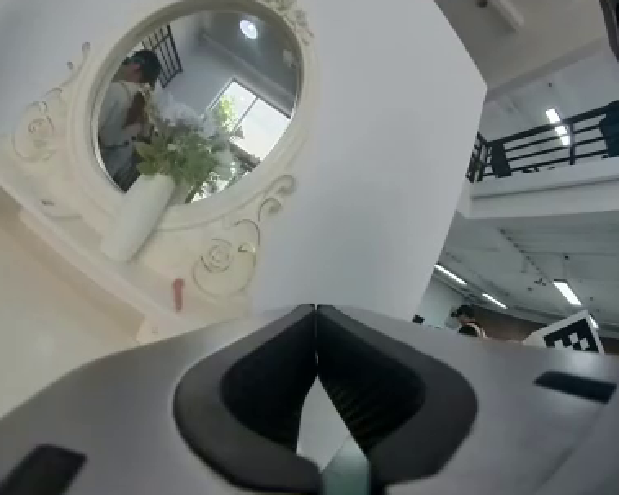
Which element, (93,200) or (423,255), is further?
(423,255)

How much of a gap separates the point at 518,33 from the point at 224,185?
5.710 m

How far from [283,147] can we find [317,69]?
23.5cm

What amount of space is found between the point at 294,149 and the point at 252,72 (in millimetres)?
245

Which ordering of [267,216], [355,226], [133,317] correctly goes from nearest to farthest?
[133,317] < [267,216] < [355,226]

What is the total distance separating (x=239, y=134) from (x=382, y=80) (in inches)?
19.01

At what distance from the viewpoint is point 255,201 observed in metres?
0.520

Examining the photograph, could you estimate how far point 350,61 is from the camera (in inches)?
23.09

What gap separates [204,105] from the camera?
48.9cm

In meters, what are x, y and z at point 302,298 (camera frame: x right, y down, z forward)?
(-0.016, 0.126, 0.624)

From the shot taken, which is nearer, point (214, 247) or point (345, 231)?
point (214, 247)

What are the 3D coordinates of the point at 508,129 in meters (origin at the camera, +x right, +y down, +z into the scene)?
(4.492, -2.369, 4.137)

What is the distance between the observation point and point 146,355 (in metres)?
0.073

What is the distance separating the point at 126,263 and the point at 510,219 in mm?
3188

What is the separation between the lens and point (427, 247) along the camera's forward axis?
72.7cm

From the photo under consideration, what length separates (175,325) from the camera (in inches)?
14.67

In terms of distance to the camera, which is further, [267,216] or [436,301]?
[436,301]

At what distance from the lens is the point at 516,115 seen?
377.5 cm

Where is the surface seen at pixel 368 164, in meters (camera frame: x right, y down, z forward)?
(0.164, -0.226, 0.640)

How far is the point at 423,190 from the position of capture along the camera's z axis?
27.76 inches

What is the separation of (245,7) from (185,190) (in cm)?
52.3

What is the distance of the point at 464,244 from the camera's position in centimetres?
369.1

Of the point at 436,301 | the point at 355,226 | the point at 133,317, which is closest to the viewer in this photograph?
the point at 133,317
